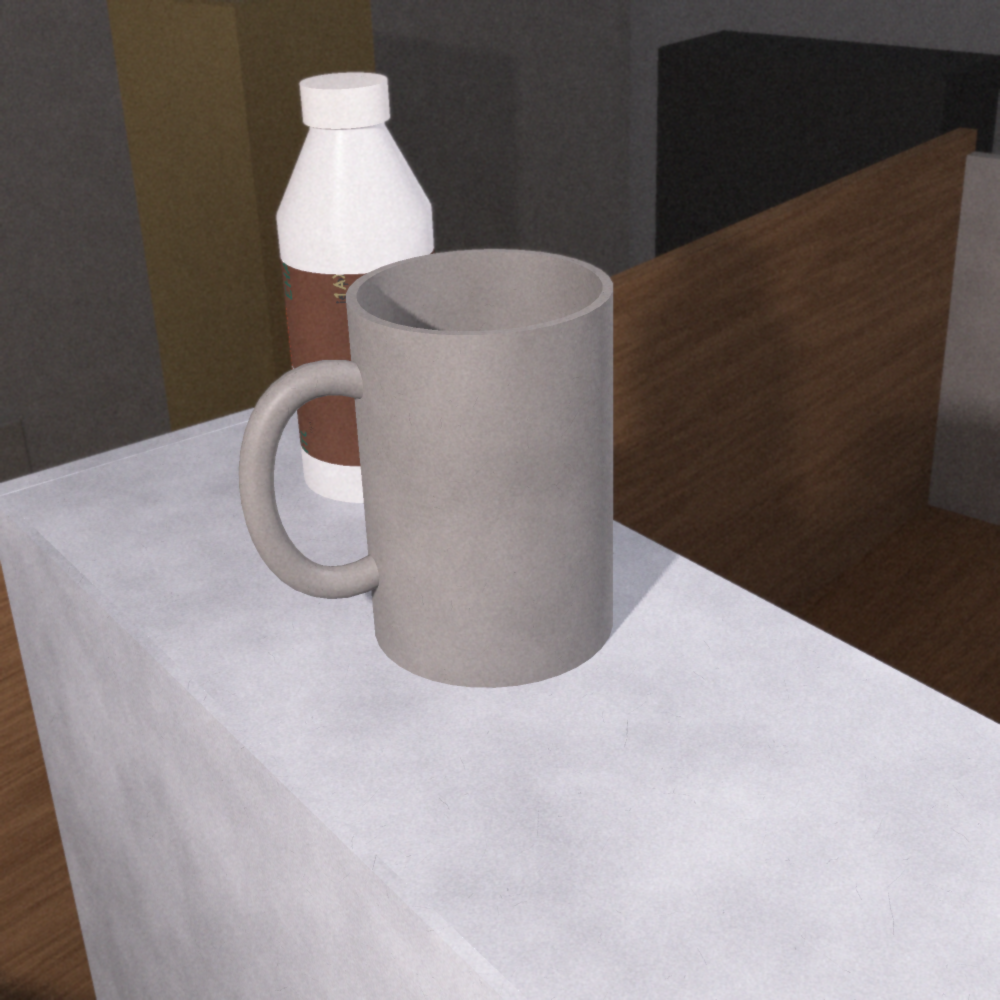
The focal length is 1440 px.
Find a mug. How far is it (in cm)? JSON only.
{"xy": [466, 463], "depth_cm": 39.0}
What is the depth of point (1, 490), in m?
0.553
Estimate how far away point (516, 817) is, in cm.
37.0
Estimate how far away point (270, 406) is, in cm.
39.4
